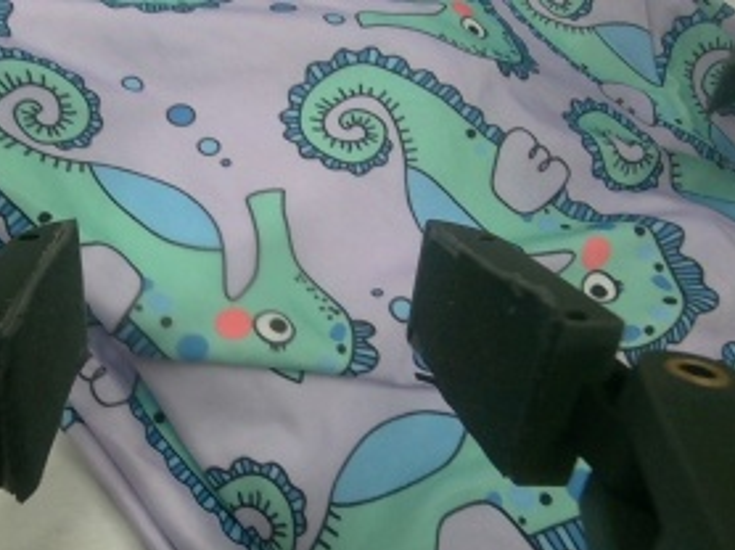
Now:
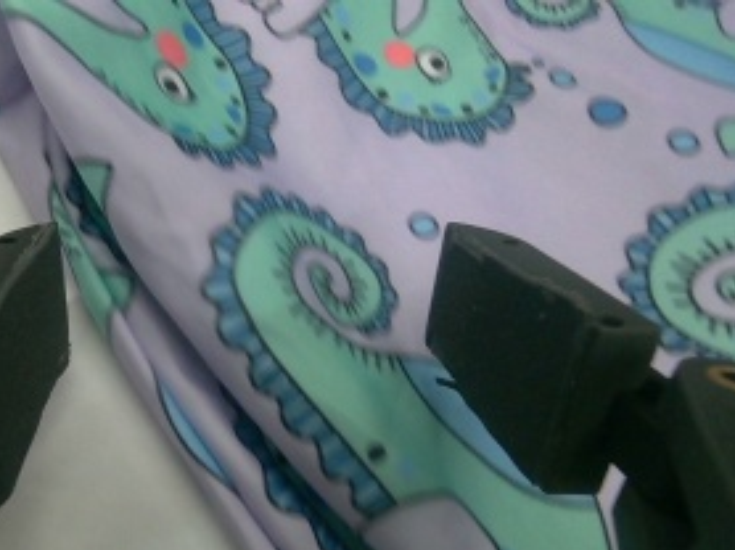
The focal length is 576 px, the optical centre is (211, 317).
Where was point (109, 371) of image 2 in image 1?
out of view
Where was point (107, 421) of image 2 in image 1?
out of view
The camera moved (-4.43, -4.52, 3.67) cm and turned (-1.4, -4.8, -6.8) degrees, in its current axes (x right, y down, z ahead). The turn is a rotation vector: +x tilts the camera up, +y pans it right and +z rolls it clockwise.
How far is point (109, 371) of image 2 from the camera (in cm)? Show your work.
Match in image 1: out of view, so can't triangulate
Depth ≈ 11.2 cm
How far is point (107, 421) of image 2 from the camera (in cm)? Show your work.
Match in image 1: out of view, so can't triangulate
Depth ≈ 10.9 cm
